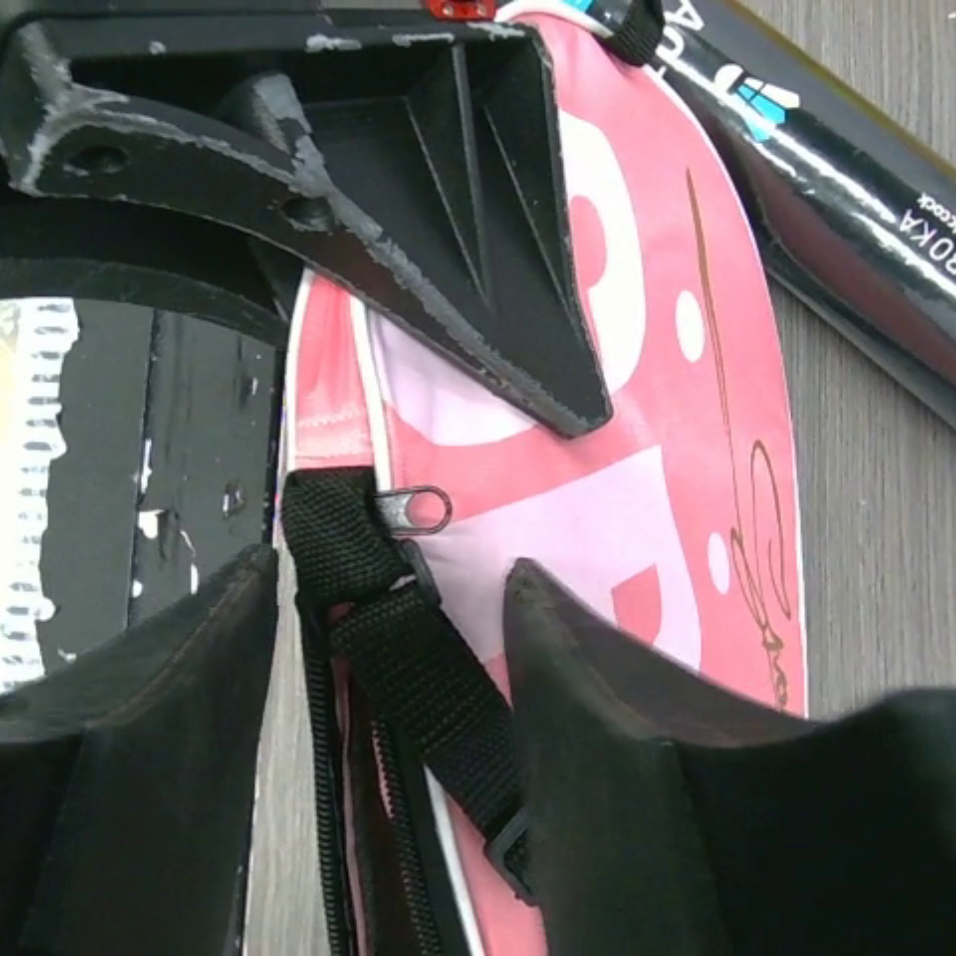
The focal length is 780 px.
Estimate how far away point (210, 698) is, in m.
0.089
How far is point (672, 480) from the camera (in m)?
0.196
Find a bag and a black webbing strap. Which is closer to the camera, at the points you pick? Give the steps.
Bag: at (662, 516), depth ≈ 19.1 cm
Black webbing strap: at (419, 672), depth ≈ 13.6 cm
Depths: 13.6 < 19.1
Closer to the camera: black webbing strap
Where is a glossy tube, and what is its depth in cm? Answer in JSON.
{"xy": [879, 234], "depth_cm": 27.7}
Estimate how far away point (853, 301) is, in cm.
29.2
